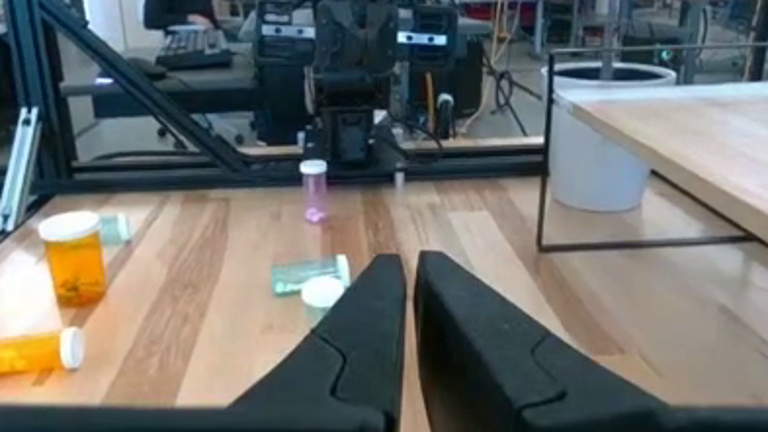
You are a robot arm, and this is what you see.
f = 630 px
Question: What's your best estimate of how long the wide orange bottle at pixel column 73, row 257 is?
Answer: 2.9 in

